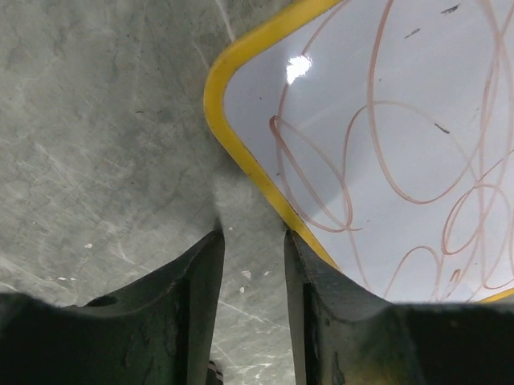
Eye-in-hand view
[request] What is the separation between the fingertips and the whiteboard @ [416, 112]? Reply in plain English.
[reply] The whiteboard @ [416, 112] sits 80 mm from the gripper's fingertips.
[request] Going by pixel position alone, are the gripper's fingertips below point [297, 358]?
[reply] No.
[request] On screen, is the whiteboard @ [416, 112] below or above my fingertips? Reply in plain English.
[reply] The whiteboard @ [416, 112] appears above the fingertips in the picture.
